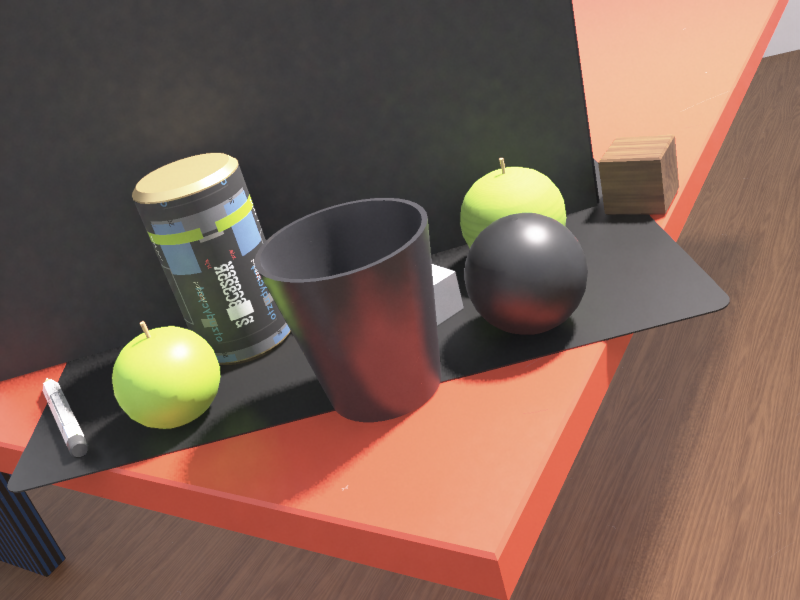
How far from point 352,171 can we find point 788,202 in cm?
204.5

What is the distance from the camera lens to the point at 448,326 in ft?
1.664

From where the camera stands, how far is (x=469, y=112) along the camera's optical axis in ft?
1.826

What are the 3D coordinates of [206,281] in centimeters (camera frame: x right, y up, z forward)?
(-11.6, 1.1, 49.6)

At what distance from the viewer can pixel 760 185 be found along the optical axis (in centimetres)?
240.2

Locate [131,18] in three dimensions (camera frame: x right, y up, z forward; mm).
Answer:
(-162, 170, 497)

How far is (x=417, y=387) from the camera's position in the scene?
1.429 ft

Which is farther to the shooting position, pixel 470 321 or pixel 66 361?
pixel 66 361

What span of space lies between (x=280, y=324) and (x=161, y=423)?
0.341 ft

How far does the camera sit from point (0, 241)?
0.545 meters

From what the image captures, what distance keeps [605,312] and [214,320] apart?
23.6 cm

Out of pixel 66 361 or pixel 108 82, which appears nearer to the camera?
pixel 108 82

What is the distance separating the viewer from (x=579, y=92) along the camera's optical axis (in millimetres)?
563

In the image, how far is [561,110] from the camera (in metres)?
0.566

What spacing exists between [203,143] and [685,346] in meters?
1.509

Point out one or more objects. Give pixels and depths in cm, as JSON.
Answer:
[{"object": "cup", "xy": [362, 309], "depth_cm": 39.5}, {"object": "ball", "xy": [526, 273], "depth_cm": 43.5}]

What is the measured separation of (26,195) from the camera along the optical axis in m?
0.534

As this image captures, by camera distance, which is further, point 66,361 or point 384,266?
point 66,361
